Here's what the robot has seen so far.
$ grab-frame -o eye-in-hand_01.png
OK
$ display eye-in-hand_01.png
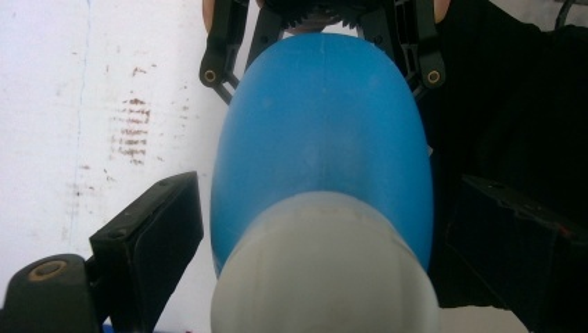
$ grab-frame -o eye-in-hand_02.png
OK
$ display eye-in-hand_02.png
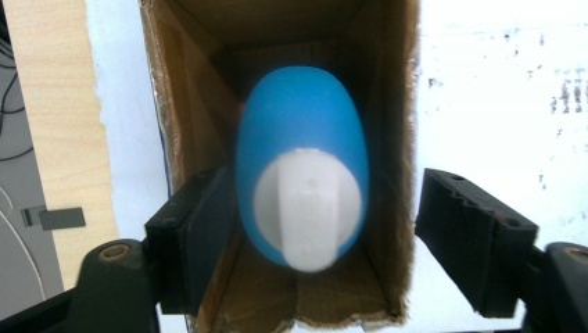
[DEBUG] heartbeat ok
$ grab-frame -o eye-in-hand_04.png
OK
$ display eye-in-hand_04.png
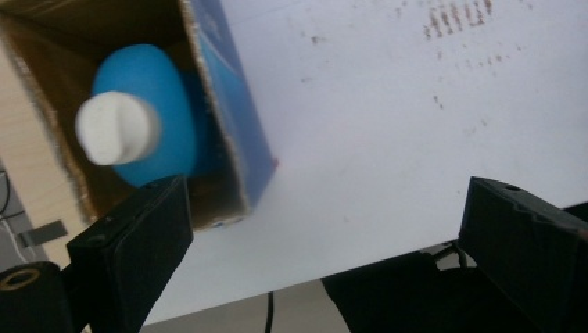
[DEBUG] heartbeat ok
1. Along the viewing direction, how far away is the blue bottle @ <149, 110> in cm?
14.6 centimeters
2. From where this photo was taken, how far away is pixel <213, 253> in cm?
35.4 centimeters
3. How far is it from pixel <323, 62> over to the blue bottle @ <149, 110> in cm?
21.6 centimeters
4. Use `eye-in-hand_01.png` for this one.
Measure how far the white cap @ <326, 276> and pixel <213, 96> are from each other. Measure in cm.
31.7 centimeters
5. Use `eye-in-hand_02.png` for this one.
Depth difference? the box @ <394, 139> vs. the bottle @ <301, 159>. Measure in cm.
5.1 centimeters
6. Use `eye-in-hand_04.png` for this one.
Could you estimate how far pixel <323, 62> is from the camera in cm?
31.8 centimeters
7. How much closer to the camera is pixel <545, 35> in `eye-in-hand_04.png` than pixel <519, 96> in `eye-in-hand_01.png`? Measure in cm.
6.9 centimeters
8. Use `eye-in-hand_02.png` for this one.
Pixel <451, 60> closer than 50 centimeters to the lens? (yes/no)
Yes
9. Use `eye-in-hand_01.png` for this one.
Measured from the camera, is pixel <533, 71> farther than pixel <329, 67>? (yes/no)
Yes
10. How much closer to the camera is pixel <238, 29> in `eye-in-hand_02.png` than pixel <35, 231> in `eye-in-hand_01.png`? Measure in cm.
15.8 centimeters
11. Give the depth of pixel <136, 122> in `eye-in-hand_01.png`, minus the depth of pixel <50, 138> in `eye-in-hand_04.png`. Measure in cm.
16.6 centimeters
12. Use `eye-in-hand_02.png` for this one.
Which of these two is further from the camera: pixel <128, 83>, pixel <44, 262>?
Pixel <44, 262>
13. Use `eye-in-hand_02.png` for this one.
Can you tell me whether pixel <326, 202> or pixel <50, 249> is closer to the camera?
Pixel <326, 202>
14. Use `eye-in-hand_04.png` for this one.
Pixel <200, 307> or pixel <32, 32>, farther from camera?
Pixel <200, 307>
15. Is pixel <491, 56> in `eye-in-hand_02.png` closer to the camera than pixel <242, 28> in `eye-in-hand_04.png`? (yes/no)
Yes
